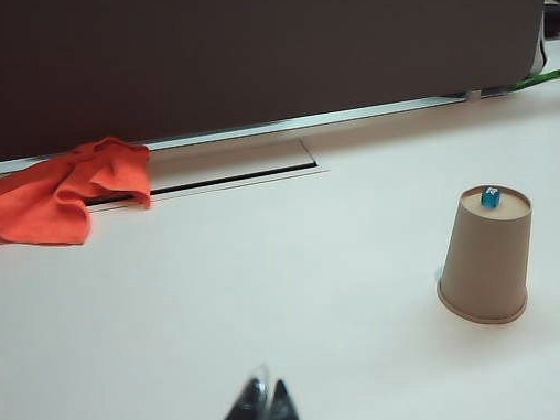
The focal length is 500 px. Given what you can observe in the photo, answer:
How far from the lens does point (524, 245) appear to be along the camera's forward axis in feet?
1.216

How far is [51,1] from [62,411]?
0.454 meters

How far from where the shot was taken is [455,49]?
74.1 cm

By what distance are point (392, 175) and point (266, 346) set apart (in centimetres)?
30.5

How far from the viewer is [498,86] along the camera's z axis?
802 millimetres

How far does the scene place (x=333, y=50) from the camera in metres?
0.696

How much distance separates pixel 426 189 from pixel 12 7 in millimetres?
515

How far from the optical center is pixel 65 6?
0.594m

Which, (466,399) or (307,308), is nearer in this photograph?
(466,399)

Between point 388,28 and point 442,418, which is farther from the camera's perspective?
point 388,28

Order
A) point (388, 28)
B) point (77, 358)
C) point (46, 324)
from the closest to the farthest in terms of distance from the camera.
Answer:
point (77, 358)
point (46, 324)
point (388, 28)

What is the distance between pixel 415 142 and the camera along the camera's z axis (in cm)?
69.2

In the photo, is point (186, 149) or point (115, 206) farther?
point (186, 149)

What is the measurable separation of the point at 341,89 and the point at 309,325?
426mm

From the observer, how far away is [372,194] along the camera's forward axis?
0.581 m

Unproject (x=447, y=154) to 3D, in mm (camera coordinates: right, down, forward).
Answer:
(222, -73, 651)

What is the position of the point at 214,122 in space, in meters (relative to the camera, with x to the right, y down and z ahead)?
(-0.093, -0.124, 0.714)

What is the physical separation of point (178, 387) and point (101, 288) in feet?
0.487

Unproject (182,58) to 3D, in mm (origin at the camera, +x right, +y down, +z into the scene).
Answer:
(-126, -196, 655)

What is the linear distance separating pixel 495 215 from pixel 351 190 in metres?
0.245

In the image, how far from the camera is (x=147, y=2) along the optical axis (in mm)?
610

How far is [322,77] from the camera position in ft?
2.346

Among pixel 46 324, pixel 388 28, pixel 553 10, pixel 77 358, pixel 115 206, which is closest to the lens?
pixel 77 358
